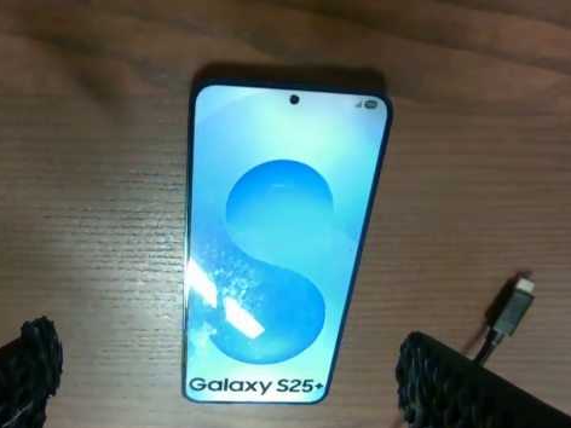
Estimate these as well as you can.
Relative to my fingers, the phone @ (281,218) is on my right.
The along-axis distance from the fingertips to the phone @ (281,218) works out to 2.9 in.
